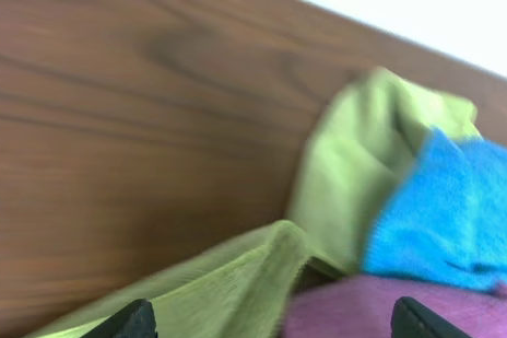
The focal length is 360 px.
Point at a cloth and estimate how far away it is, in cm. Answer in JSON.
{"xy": [464, 229], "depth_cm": 20.4}
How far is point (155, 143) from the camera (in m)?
0.20
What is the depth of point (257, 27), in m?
0.27
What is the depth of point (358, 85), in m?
0.28
